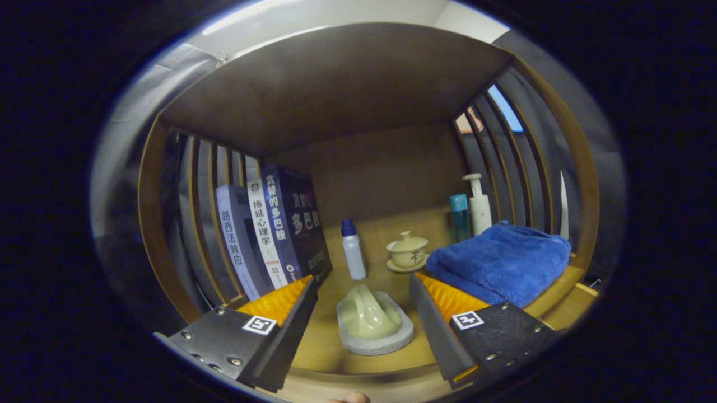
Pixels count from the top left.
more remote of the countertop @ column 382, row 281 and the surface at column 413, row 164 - the surface at column 413, row 164
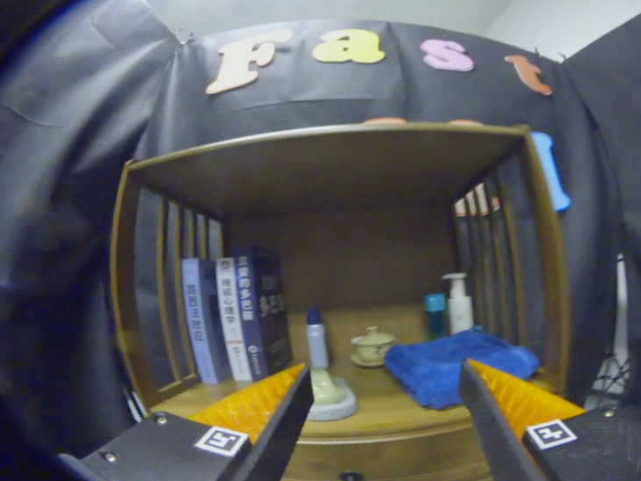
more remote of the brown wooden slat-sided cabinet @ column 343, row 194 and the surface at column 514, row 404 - the brown wooden slat-sided cabinet @ column 343, row 194
